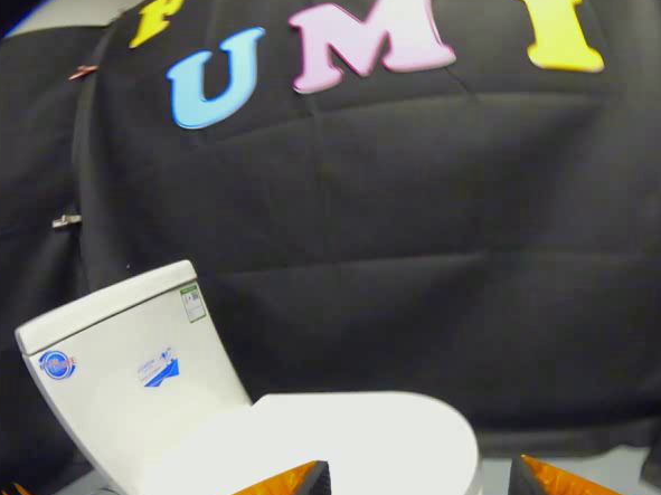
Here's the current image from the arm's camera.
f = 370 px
measured distance the black cloth wall seen at <424, 231> to pixel <522, 407> = 49 centimetres
depth reading for pixel <535, 279> = 61 centimetres
pixel <117, 279> camera distance = 119 centimetres
the black cloth wall seen at <424, 231> camera depth = 70 centimetres
pixel <169, 400>-pixel <376, 243> closer to camera = pixel <169, 400>
pixel <117, 279> ↔ pixel <535, 279> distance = 131 centimetres
depth of pixel <522, 407> = 64 centimetres
